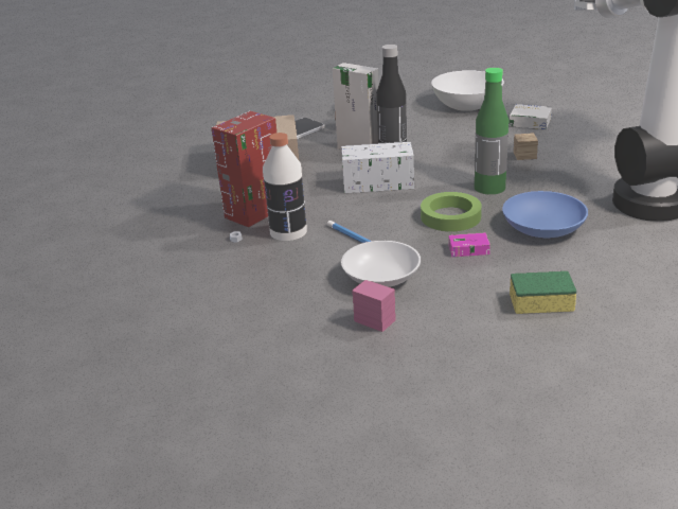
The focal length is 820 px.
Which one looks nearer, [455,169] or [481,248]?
[481,248]

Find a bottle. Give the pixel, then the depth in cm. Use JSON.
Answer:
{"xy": [492, 138], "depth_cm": 149.2}

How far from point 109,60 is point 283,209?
1.286m

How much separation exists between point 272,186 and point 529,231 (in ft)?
1.433

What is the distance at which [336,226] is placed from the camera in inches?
57.48

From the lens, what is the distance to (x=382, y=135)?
168.8 cm

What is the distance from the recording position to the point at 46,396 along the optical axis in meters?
1.115

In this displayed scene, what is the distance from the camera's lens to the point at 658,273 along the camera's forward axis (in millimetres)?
1283

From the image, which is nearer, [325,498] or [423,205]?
[325,498]

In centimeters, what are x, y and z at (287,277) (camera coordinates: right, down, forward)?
(-8.3, 3.7, 133.9)

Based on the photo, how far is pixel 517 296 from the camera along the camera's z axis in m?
1.194

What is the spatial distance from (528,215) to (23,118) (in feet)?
4.275

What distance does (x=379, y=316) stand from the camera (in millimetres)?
1182

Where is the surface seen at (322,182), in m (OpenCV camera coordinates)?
(-0.033, -0.142, 1.638)

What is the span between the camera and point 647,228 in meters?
1.404

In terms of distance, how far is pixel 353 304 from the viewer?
3.956 ft

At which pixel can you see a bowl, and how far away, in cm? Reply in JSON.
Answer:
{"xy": [545, 213], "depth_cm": 146.0}

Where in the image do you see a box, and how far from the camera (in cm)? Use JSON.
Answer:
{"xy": [530, 117], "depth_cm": 180.1}

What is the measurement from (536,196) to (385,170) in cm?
28.9

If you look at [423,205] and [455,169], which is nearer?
[423,205]
